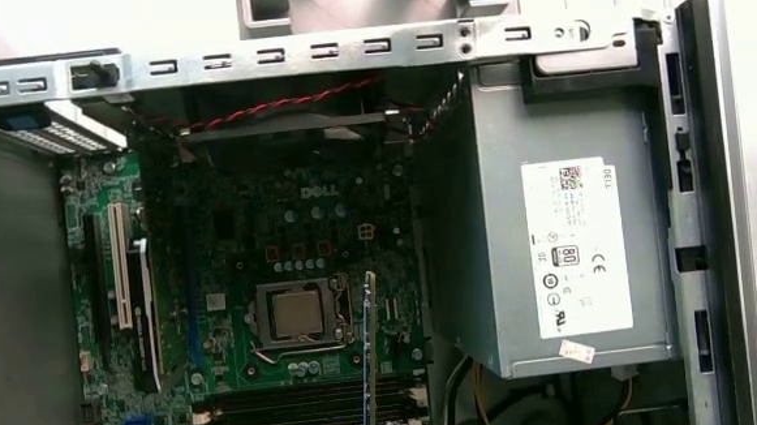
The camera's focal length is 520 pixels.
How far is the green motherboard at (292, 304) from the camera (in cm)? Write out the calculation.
True size ≈ 24.4 cm
Edges: (76, 322), (421, 294)
Size in the image = √((421 − 76)² + (322 − 294)²) = 346 px
Distance from the camera = focal length × true size ÷ size in the image = 520 × 24.4 ÷ 346 = 36.7 cm
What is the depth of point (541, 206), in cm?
22.9
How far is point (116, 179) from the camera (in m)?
0.36
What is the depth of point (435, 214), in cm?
33.3
